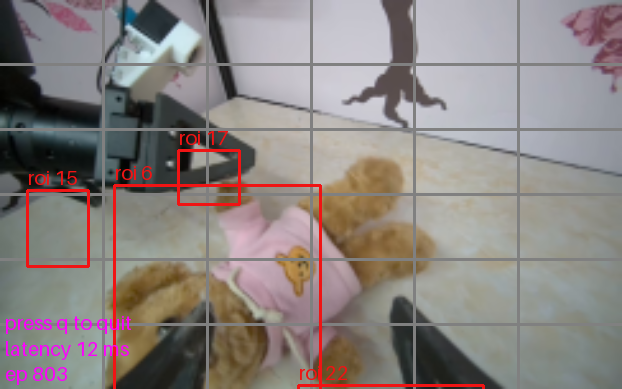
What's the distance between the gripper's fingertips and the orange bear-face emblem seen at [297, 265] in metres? 0.113
